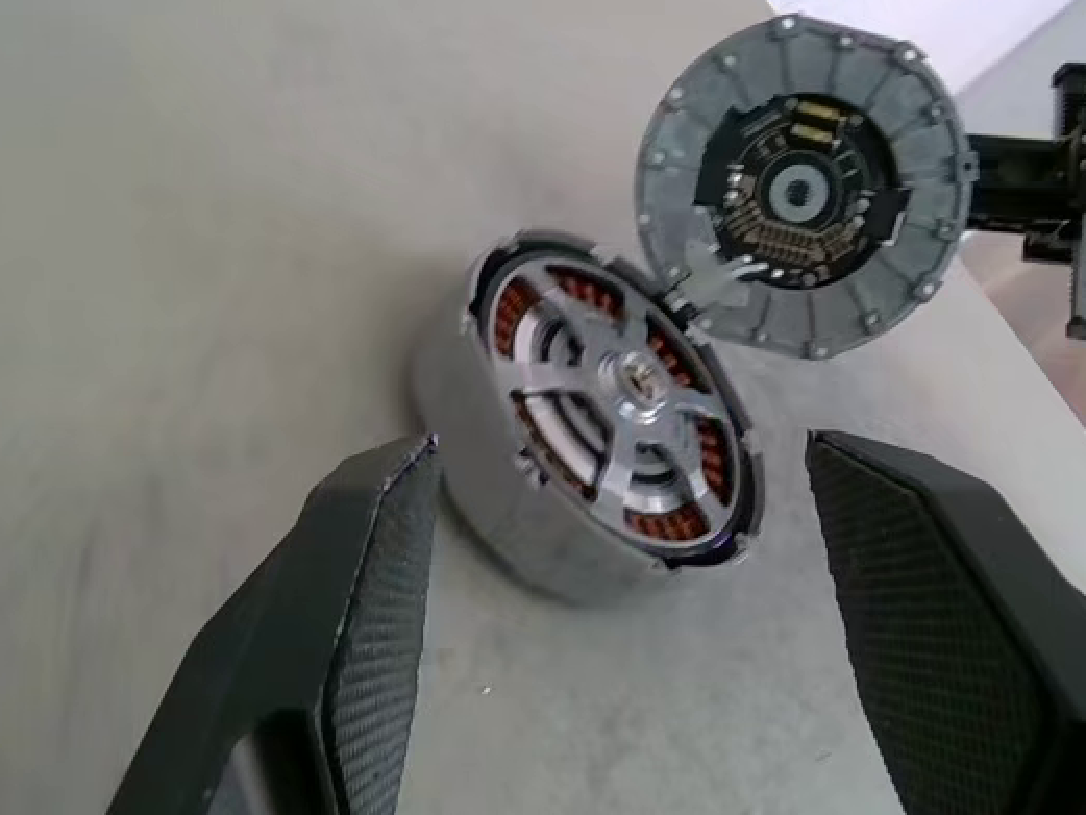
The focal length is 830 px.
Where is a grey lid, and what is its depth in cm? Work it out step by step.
Location: (793, 57)
Opposite edges: (763, 346), (843, 27)
Size in the image = √((843 − 763)² + (346 − 27)²) = 329 px
True size ≈ 8.4 cm
Distance = focal length × true size ÷ size in the image = 830 × 8.4 ÷ 329 = 21.2 cm
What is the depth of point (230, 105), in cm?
21.0
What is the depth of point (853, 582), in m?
0.092
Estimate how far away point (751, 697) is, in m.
0.211
